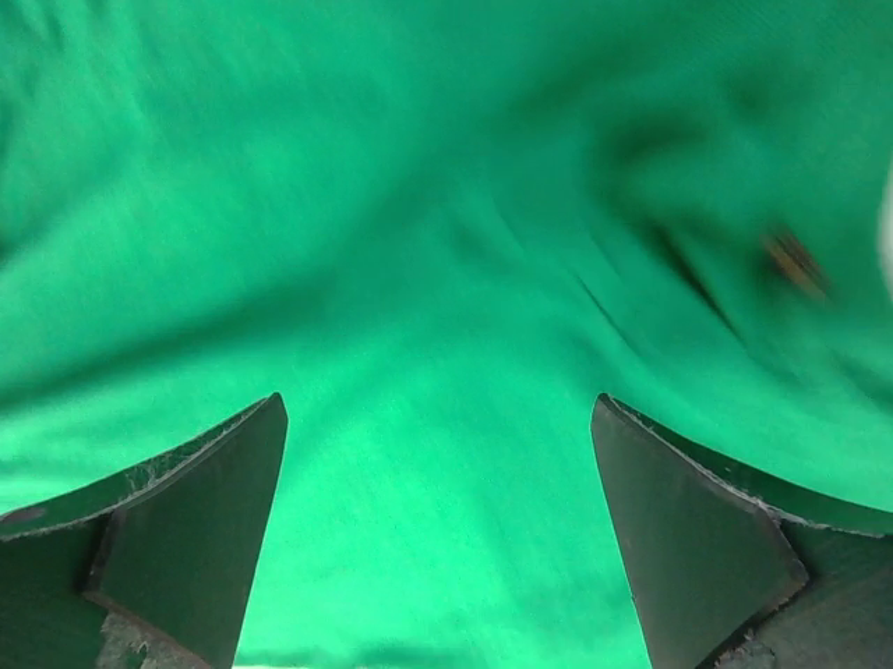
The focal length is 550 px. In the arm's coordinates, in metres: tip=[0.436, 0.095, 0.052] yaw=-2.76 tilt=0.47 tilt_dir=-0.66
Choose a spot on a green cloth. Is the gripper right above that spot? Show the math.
Green cloth: pixel (383, 212)
Spot straight below the gripper: (465, 347)
Gap right in the image ≈ -0.027 m
Gap up in the image ≈ 0.044 m
Image right, in the arm's axes = (cos(yaw), sin(yaw)) = (cos(-2.76), sin(-2.76)) = (-0.928, -0.372)
Image up, in the arm's axes = (-sin(yaw), cos(yaw)) = (0.372, -0.928)
Move = gap right × image right + gap up × image up = -0.027 × (-0.928, -0.372) + 0.044 × (0.372, -0.928) = (0.041, -0.031) m
Goal = tip + move = (0.436, 0.095) + (0.041, -0.031) = (0.477, 0.064) m
Distance to move = √(0.041² + (-0.031)²) = 0.051 m
Lined up (within 0.02 m)? 0.051 ≥ 0.02, so no
